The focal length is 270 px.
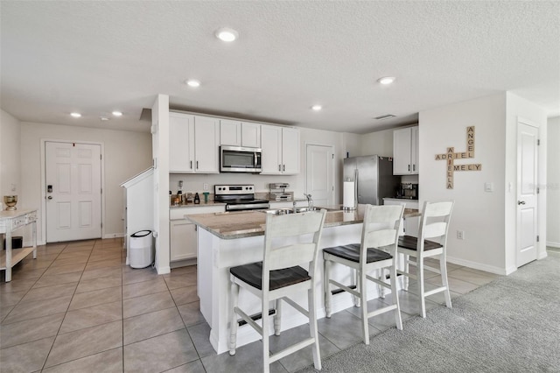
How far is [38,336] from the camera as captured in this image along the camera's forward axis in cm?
209

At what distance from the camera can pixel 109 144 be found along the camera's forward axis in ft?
18.5

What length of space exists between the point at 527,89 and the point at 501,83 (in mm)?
537

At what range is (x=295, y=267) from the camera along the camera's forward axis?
1929 mm

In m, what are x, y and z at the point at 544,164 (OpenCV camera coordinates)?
(4.04, -0.34, 4.14)

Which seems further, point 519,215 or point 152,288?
point 519,215

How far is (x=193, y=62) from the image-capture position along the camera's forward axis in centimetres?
249

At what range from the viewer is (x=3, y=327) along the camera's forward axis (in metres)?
2.20

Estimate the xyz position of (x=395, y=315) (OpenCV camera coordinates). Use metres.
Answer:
(0.95, 1.06, 2.23)

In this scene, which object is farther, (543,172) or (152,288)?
(543,172)

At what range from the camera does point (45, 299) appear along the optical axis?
2.72m

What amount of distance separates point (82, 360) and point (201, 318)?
2.76ft

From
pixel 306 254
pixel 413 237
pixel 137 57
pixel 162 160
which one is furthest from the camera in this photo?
pixel 162 160

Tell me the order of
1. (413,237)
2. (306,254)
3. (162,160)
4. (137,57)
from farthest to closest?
(162,160) > (413,237) > (137,57) > (306,254)

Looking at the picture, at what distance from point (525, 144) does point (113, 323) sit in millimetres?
5281

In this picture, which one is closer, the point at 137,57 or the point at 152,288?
the point at 137,57

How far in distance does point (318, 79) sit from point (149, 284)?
3.02 m

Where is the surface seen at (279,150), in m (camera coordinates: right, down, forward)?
(-0.01, -0.66, 4.93)

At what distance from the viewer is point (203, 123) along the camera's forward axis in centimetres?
411

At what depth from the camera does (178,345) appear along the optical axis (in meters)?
1.98

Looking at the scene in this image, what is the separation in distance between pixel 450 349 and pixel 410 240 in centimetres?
98

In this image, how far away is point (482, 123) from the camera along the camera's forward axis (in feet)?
11.6

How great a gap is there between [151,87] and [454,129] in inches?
158
